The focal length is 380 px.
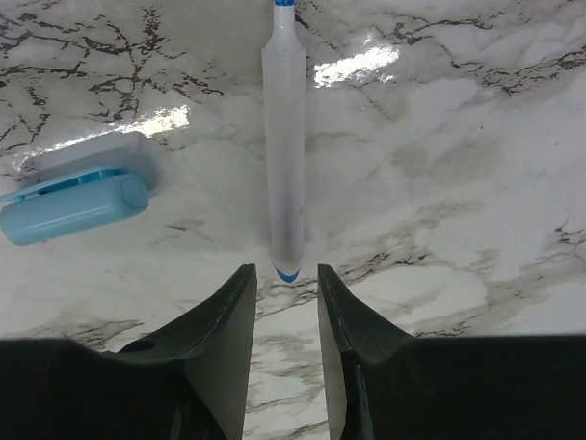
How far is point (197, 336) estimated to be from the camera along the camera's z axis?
79 millimetres

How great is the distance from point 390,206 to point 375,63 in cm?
5.9

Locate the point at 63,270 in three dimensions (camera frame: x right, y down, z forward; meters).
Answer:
(-0.095, 0.021, 0.158)

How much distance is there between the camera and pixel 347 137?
0.133m

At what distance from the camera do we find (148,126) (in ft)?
0.404

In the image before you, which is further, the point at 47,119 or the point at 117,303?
the point at 117,303

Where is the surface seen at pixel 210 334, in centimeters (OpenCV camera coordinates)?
(-1.7, 2.4, 8.0)

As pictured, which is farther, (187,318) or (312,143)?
(312,143)

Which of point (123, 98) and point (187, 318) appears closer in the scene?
point (187, 318)

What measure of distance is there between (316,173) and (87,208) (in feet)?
0.252

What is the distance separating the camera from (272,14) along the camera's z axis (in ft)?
0.349

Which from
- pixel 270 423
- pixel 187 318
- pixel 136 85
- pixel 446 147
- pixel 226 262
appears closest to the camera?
pixel 187 318

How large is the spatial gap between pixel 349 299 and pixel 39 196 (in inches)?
3.99

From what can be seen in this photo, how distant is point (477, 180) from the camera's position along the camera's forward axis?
0.496ft

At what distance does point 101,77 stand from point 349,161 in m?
0.084

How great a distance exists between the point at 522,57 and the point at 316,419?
0.845 feet

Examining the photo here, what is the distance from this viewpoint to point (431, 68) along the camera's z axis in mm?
121

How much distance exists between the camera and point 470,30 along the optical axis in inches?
4.49

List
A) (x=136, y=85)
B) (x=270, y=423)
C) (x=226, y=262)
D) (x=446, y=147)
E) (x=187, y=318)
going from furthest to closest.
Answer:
(x=270, y=423), (x=226, y=262), (x=446, y=147), (x=136, y=85), (x=187, y=318)

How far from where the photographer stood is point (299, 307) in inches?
7.46

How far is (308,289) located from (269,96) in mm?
98

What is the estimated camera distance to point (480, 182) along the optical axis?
5.99 inches

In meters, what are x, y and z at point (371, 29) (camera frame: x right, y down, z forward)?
(0.023, -0.056, 0.111)
